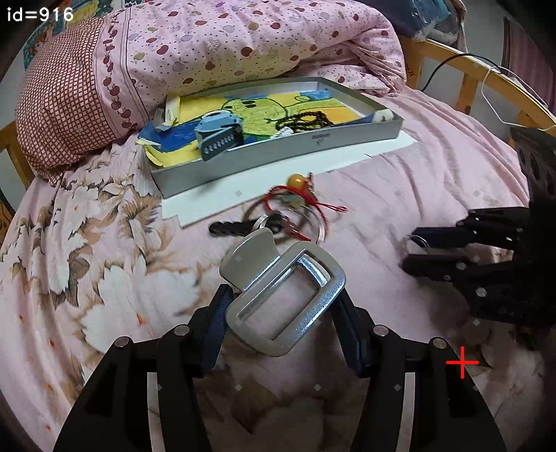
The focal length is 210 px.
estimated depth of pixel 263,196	0.193 metres
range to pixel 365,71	0.396 metres
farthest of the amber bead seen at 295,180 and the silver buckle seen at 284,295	the amber bead
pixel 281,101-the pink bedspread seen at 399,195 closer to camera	the pink bedspread seen at 399,195
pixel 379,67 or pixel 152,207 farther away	pixel 379,67
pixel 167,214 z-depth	0.182 metres
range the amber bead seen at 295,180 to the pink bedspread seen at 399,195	0.112 metres
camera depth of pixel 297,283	0.110 metres
